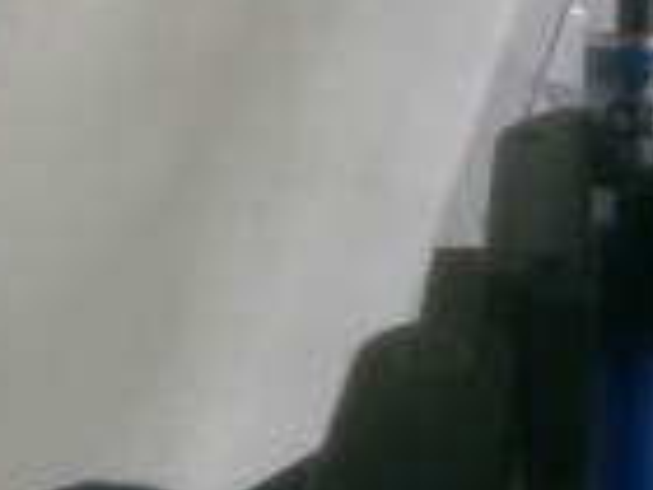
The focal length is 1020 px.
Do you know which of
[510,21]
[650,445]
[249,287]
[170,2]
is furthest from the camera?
[510,21]

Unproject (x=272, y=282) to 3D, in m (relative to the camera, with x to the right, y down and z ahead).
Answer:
(-0.010, 0.007, 0.210)

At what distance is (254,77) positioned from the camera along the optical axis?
0.600 feet

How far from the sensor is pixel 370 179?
8.95 inches

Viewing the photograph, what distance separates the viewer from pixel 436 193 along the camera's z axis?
25.7 cm

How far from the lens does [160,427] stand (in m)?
0.196

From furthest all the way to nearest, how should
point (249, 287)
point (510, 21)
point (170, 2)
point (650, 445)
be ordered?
point (510, 21) > point (249, 287) > point (170, 2) > point (650, 445)

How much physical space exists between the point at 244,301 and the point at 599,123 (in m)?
0.127

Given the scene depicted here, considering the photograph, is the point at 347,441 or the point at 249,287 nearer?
the point at 347,441

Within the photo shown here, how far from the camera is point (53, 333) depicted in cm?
16.6

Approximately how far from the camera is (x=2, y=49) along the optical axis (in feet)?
0.461

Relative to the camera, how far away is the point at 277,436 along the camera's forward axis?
230mm

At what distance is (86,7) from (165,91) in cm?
2.2

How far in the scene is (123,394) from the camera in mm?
184

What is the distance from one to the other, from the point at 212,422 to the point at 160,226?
48 millimetres

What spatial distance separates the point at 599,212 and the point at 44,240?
96 millimetres

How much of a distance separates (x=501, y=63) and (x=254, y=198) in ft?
0.324

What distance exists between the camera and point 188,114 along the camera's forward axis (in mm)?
173

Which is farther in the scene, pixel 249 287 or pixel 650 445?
pixel 249 287

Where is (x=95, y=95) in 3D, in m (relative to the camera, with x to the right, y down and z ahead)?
(-0.032, -0.022, 0.156)

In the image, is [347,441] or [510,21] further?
[510,21]

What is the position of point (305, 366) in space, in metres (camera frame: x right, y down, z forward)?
(-0.003, 0.026, 0.231)

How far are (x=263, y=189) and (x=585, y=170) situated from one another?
0.389ft
